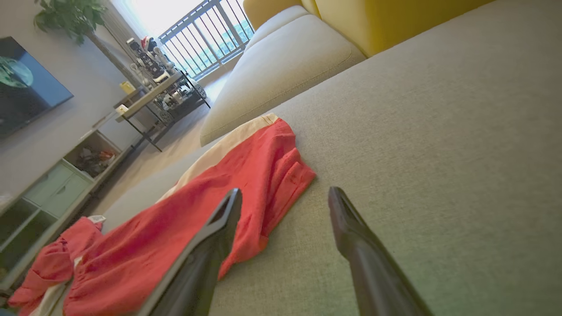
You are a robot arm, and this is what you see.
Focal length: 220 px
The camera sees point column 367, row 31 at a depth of 48.5 cm.
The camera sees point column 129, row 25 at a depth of 263.4 cm.
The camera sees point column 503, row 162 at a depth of 13.7 cm.
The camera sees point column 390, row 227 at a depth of 14.6 cm.
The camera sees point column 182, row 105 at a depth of 238.8 cm.
